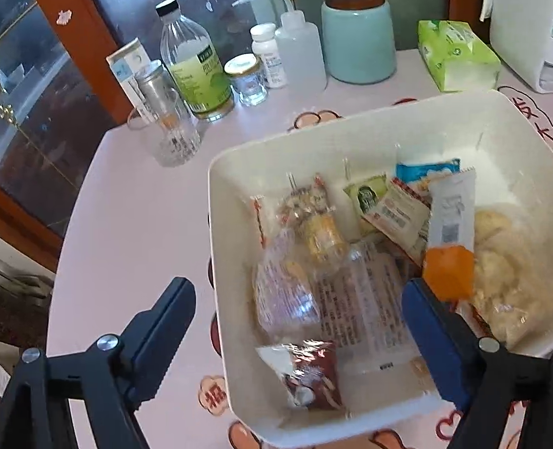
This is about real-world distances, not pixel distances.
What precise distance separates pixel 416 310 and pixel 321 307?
129 millimetres

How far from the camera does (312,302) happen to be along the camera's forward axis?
21.3 centimetres

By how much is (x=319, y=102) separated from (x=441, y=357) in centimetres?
39.9

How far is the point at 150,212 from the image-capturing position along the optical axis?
0.383 m

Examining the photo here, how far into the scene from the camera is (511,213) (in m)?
0.252

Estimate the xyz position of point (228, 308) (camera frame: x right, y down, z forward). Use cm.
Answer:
(-3.5, 6.1, 21.1)

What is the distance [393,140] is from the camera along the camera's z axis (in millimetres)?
282

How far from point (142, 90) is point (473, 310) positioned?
19.74 inches

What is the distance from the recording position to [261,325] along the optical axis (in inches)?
9.39

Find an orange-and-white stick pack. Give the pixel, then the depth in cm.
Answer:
[450,233], 20.8 cm

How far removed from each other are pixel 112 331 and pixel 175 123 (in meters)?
0.298

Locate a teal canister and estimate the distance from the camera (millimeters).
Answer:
[357, 38], 339 millimeters

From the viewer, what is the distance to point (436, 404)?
137 mm

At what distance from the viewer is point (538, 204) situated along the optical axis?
218 millimetres

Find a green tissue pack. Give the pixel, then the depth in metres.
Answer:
(458,54), 0.309 metres

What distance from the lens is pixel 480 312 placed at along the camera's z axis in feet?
0.640

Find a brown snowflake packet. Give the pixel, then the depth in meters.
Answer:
(314,374), 0.195 meters

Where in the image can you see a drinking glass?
(170,137)

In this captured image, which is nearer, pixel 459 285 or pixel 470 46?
pixel 459 285

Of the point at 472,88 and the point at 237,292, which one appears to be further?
the point at 472,88

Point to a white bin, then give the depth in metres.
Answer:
[213,223], 0.234 metres

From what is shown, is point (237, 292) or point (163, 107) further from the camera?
point (163, 107)

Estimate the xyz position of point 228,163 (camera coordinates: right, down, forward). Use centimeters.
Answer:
(-4.6, -5.7, 27.7)
